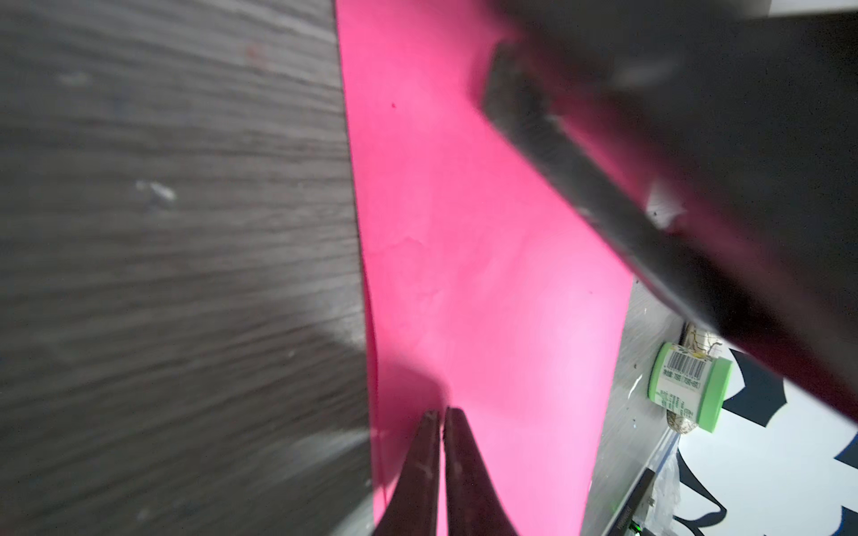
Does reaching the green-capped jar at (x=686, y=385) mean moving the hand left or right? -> right
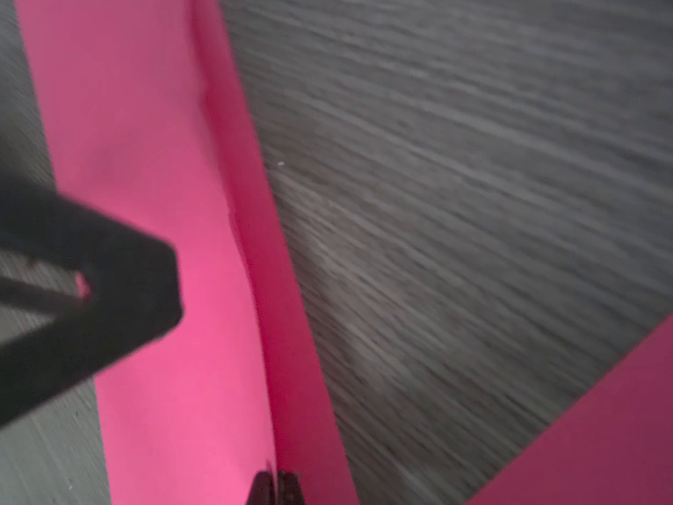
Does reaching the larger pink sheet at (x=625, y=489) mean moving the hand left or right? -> right
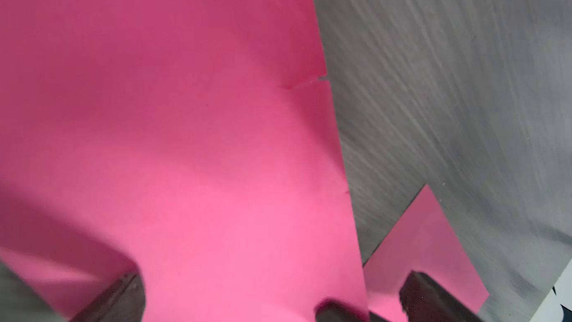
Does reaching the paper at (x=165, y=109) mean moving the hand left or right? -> left
